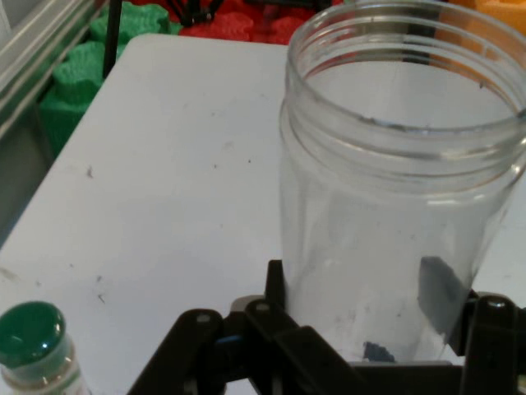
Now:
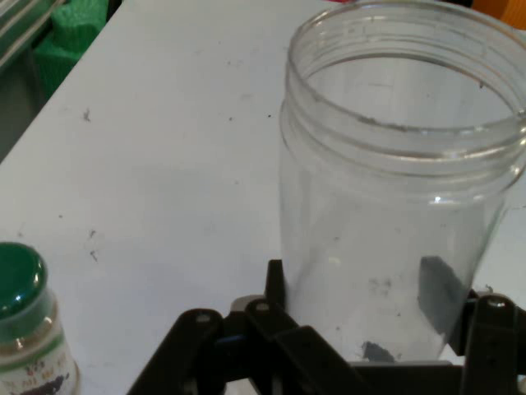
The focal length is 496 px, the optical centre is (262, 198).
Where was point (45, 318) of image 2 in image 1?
[65, 359]
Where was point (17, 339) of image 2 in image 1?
[43, 377]
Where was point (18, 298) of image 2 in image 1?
[45, 345]
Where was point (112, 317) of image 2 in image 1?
[119, 351]
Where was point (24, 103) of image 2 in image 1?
[32, 152]
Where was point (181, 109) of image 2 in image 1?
[172, 159]
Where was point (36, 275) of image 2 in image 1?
[57, 325]
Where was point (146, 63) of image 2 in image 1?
[140, 119]
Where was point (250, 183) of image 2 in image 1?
[234, 225]
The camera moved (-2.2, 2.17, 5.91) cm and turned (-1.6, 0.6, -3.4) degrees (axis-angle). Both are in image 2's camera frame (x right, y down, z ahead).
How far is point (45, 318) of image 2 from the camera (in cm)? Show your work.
In image 1: (65, 359)
Lens distortion: small
Without the rotation = (65, 359) rotated by (1.6, -0.6, 3.4) degrees = (52, 332)
Shift in y = 332 - 318 = 14 px
Pixels from centre = 332 - 198 = 134 px
Depth = (focal length · move down - pixels from centre · move ahead) / shift = (496 · 2.17 - 134 · 5.91) / 14 = (1076.32 - 791.94) / 14 = 284.38 / 14 = 20.3 cm
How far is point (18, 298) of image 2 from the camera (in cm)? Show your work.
In image 1: (45, 345)
Lens distortion: small
Without the rotation = (45, 345) rotated by (1.6, -0.6, 3.4) degrees = (33, 318)
Shift in y = 318 - 298 = 20 px
Pixels from centre = 318 - 198 = 120 px
Depth = (focal length · move down - pixels from centre · move ahead) / shift = (496 · 2.17 - 120 · 5.91) / 20 = (1076.32 - 709.2) / 20 = 367.12 / 20 = 18.4 cm
